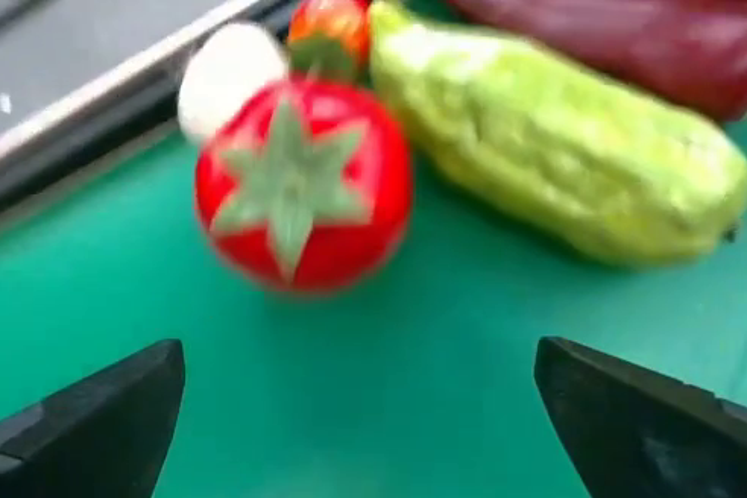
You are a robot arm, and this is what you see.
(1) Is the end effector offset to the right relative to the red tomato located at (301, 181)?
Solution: yes
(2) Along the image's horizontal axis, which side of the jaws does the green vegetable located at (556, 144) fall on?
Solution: right
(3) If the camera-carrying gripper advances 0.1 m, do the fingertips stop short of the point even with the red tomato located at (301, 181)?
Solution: no
